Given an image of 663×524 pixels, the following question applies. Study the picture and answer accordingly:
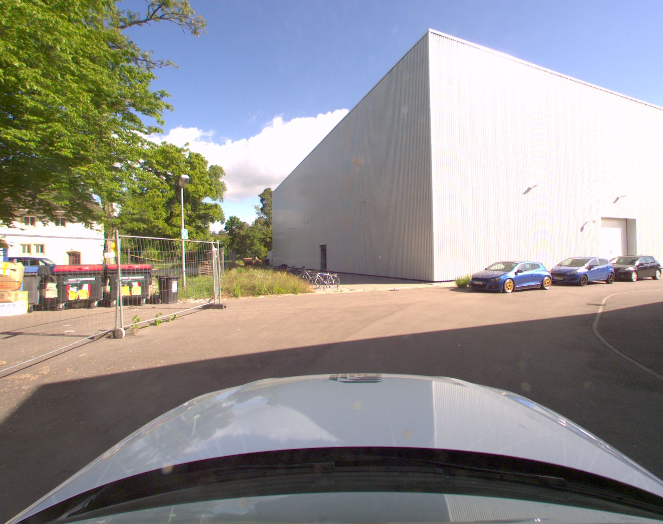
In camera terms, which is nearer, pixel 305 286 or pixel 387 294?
pixel 387 294

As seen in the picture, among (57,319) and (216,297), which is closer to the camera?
(57,319)

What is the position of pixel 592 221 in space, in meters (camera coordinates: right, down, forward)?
(19.83, -3.04, 22.97)

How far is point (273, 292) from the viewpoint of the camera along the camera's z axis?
14163 mm

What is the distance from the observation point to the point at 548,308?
367 inches

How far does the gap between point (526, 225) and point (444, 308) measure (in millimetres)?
15394

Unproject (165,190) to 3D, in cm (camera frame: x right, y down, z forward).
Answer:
(-2248, -966, 4479)

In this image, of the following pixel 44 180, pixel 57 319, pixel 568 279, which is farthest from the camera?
pixel 568 279

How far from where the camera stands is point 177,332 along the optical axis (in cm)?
695

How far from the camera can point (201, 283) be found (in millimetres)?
16362

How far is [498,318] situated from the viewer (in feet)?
26.0

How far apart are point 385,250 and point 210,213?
109ft

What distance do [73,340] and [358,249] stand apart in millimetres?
21979

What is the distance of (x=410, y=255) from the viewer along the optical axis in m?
20.0

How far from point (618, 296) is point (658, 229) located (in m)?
22.8

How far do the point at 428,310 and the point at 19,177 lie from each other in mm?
15589

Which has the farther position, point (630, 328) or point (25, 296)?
point (25, 296)

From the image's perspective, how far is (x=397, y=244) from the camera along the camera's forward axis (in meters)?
21.3

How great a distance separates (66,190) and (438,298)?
1314 cm

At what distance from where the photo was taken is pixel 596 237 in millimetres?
23145

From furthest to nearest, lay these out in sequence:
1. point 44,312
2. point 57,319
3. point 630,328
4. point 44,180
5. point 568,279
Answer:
point 568,279, point 44,180, point 44,312, point 57,319, point 630,328

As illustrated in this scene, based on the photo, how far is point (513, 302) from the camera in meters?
10.6

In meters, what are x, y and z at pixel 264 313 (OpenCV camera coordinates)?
(-1.76, 1.36, 8.71)
